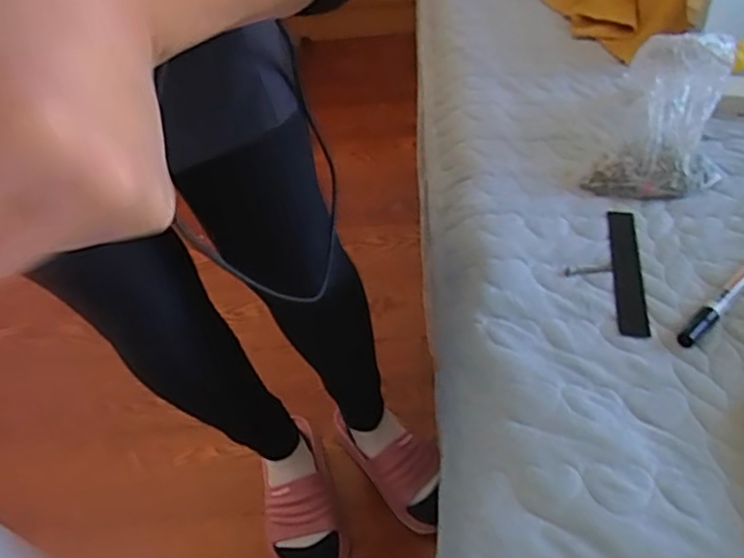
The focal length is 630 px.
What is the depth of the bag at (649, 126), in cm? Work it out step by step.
Endpoints: (659, 34), (659, 198)
Actual size ≈ 16.1 cm
Size in the image = 198 - 34 = 164 px
Distance from the camera = focal length × actual size / size in the image = 630 × 16.1 / 164 = 61.8 cm
